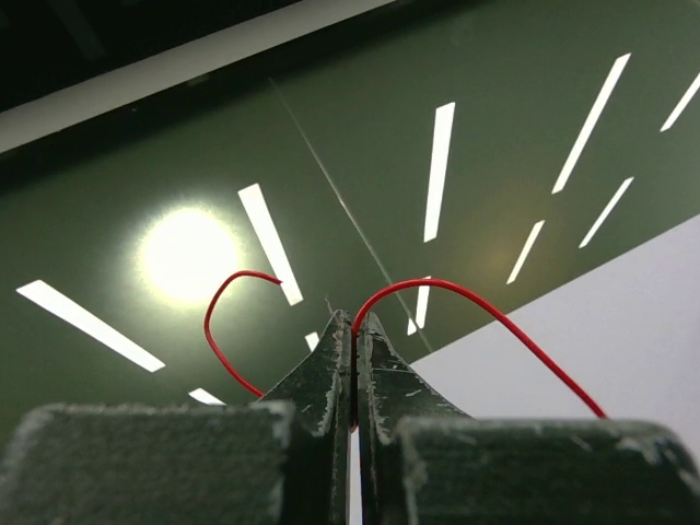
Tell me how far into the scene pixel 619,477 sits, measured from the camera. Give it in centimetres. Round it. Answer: 3 cm.
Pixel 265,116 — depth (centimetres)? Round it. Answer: 86 cm.
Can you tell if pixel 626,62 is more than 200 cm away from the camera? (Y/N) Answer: N.
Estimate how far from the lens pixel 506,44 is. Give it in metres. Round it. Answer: 0.94 m.
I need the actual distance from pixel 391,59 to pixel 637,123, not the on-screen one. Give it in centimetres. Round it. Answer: 52 cm.
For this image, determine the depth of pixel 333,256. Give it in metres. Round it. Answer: 0.84 m.
